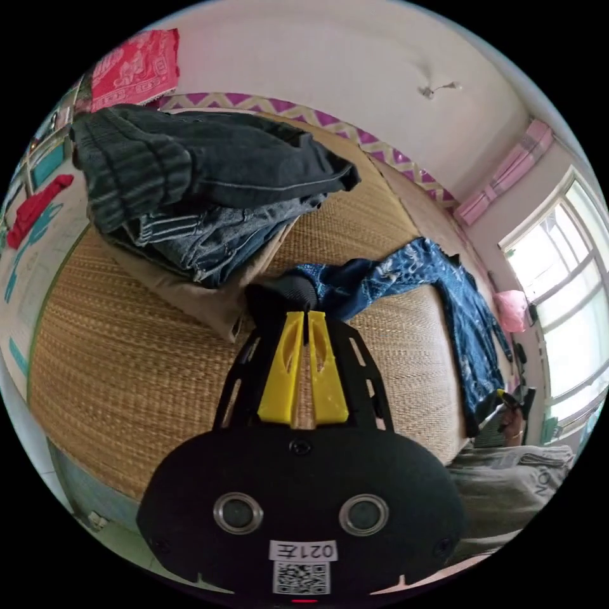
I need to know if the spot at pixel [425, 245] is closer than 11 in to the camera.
No.
